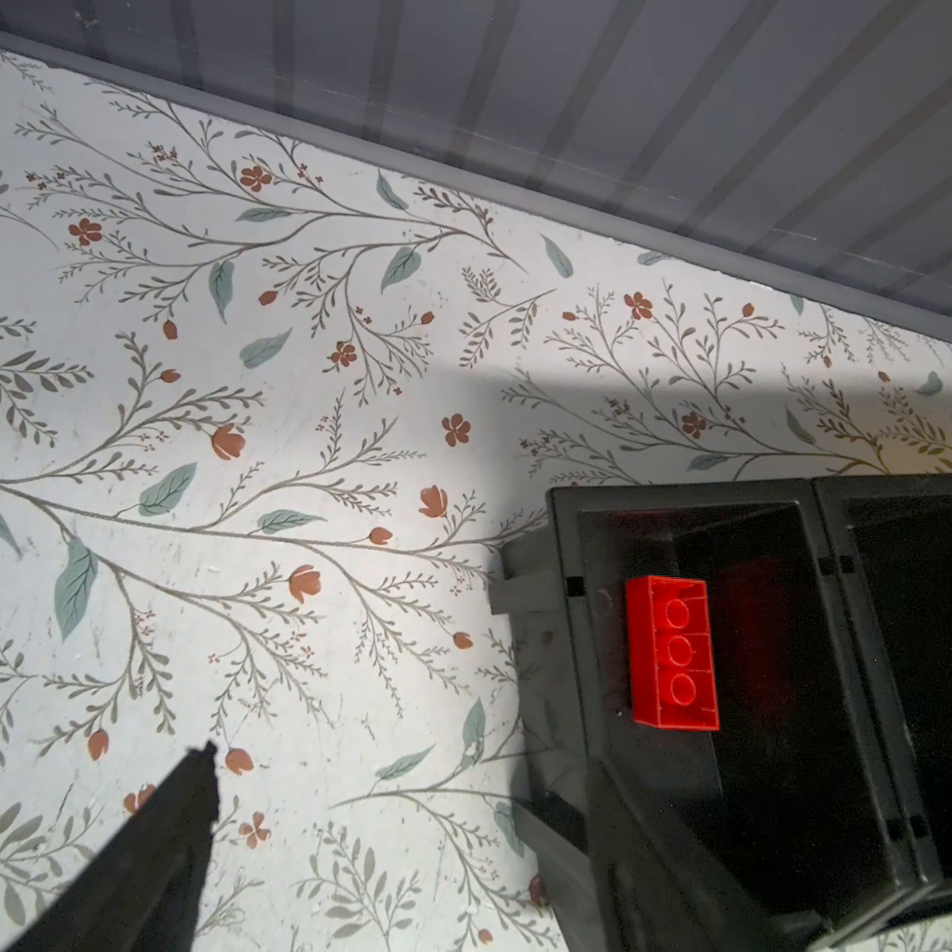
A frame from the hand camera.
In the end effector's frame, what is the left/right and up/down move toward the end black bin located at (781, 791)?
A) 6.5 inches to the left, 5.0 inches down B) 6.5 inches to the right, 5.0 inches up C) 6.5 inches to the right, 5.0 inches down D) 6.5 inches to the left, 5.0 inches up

C

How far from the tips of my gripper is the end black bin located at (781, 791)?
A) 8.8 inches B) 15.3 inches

A

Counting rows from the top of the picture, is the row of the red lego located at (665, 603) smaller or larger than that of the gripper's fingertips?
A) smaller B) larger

A

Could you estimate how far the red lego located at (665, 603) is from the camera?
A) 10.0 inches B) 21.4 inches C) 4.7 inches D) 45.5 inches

A

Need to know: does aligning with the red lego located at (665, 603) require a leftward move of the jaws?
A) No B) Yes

A

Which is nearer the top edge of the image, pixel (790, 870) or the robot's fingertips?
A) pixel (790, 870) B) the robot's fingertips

B

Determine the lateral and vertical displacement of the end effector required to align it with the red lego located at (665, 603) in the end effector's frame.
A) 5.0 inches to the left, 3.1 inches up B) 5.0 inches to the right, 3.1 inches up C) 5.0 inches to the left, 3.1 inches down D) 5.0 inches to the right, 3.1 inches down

D

